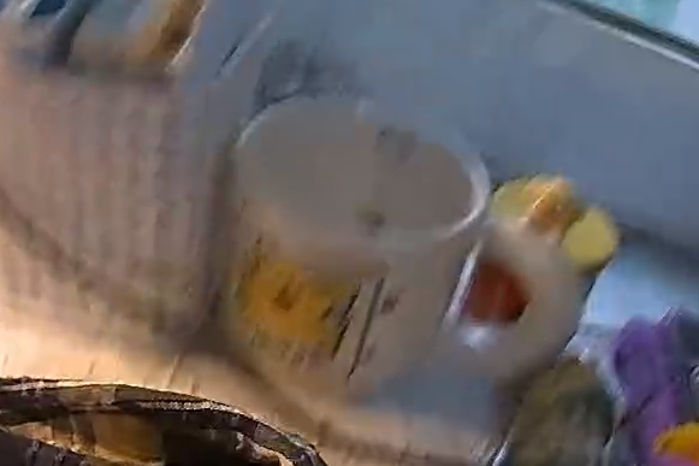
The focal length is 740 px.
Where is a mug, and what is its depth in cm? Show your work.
Position in the image: (339, 289)
Opposite edges: (233, 239), (566, 262)
Size in the image = sqrt((566 - 233)^2 + (262 - 239)^2) = 334 px
Real size: about 12.6 cm
Depth = focal length * real size / size in the image = 740 * 12.6 / 334 = 27.9 cm
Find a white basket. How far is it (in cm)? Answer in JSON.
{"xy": [92, 170], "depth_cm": 24.4}
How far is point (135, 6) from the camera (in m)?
0.225
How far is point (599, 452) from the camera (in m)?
0.248
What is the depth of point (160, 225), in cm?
25.9
